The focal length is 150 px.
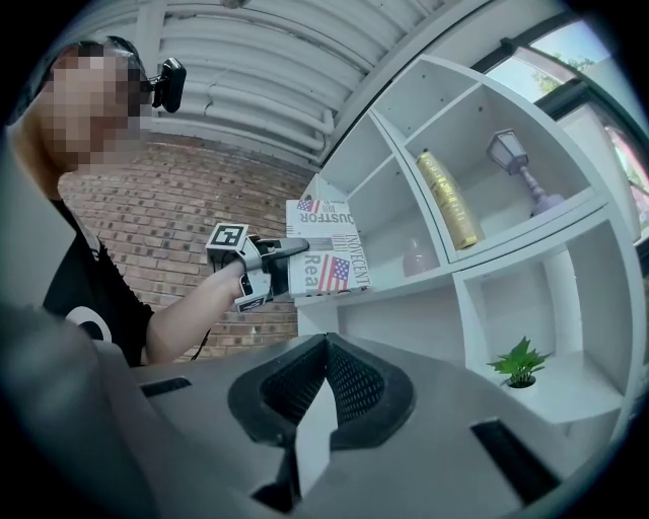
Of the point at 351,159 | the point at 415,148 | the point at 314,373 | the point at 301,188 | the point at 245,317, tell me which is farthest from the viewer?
the point at 301,188

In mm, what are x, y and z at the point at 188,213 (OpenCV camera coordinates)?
(-813, -270, 707)

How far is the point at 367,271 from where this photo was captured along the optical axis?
331 mm

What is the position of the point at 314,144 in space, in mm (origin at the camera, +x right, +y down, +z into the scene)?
(-90, -948, 1094)

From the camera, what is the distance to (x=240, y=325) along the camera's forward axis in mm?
696

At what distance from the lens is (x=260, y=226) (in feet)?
3.062

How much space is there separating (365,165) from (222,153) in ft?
3.673

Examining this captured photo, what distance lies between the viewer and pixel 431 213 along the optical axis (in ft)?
0.832

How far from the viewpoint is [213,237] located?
237 mm

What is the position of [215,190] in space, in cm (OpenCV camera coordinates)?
(-73.2, -45.9, 84.0)

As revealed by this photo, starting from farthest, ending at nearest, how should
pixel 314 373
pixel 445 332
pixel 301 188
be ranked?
1. pixel 301 188
2. pixel 445 332
3. pixel 314 373

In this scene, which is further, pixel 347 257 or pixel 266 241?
pixel 347 257

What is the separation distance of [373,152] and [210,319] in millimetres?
833

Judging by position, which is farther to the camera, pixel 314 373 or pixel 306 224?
pixel 306 224

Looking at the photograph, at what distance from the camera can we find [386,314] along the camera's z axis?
62.6 centimetres

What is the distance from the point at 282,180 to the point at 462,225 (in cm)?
126.8

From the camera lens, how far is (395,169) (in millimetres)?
382

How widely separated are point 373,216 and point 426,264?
361 mm

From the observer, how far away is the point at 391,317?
1.972 ft

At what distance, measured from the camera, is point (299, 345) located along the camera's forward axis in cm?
8.8

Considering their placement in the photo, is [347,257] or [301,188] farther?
[301,188]

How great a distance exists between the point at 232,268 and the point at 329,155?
1.608m

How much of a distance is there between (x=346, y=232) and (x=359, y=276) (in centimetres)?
11.0
